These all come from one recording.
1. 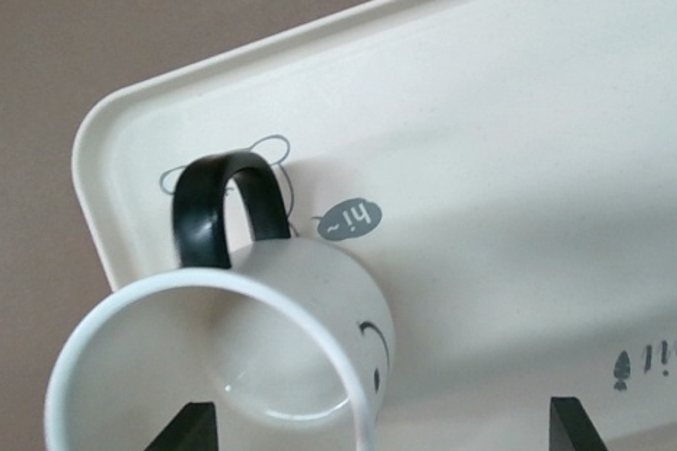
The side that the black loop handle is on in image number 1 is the left.
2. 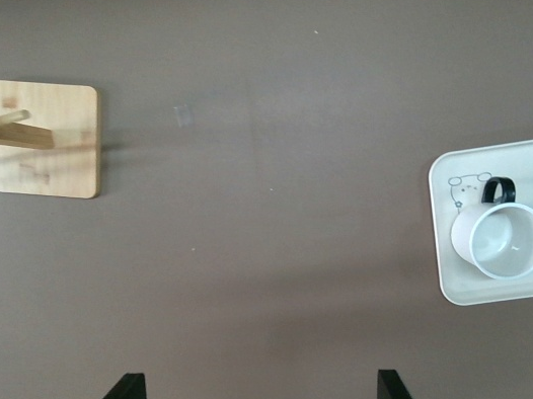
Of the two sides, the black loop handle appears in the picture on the right.
